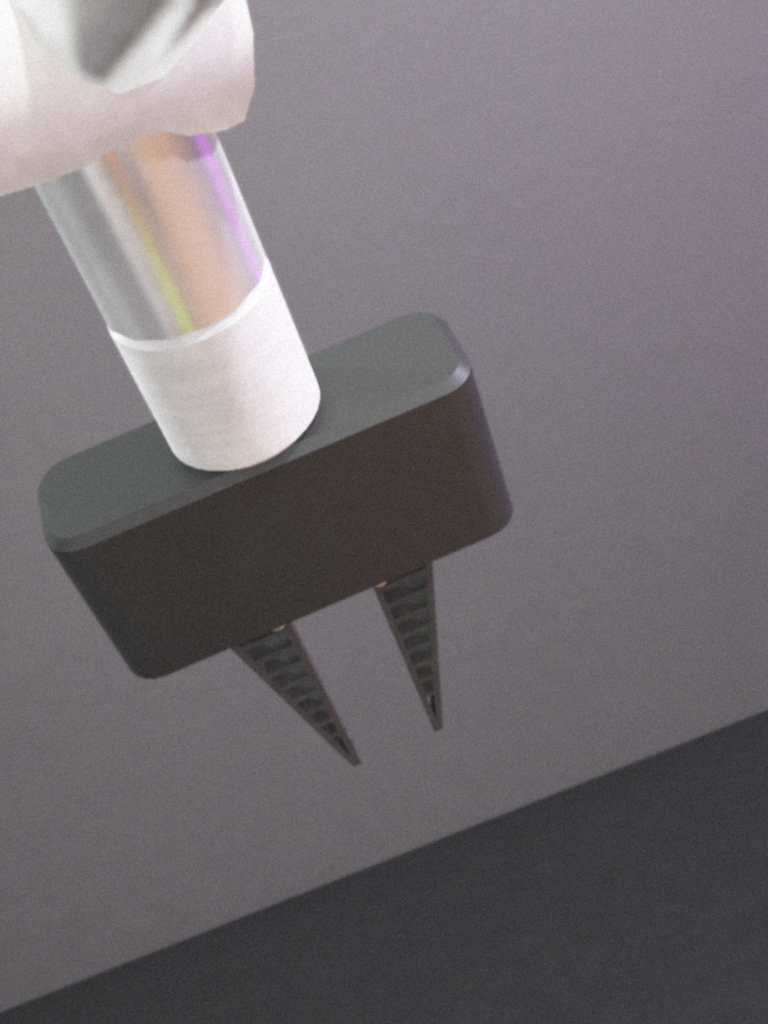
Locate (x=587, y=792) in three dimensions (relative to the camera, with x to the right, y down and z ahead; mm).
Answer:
(366, 504, 2422)

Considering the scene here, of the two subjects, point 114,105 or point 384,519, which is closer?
point 114,105

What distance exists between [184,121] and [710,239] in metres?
2.150

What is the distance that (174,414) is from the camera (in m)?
0.353

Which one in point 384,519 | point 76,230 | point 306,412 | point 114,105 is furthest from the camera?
point 384,519

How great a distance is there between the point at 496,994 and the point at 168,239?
5.907 feet

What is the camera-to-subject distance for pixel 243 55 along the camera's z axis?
0.294 m

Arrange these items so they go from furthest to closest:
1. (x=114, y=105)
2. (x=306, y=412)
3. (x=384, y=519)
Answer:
1. (x=384, y=519)
2. (x=306, y=412)
3. (x=114, y=105)

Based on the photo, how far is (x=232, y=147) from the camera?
2143 mm

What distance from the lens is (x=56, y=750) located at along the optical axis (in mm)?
2260

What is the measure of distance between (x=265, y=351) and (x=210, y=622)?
93 millimetres

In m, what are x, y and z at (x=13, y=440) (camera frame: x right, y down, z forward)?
(-0.593, -0.114, 2.157)

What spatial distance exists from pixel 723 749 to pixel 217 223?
225.0 centimetres

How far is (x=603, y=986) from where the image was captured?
1.875 meters

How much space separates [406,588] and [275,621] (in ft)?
0.175

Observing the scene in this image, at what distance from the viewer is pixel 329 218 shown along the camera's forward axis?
2192 millimetres

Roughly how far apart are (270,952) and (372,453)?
6.604 feet

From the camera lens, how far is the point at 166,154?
0.303m

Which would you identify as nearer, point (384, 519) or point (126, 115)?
point (126, 115)

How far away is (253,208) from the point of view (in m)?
2.166

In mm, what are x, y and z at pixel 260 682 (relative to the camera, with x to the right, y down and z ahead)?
(-212, 292, 2309)

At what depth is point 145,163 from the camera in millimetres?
301

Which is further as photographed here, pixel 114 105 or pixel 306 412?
pixel 306 412
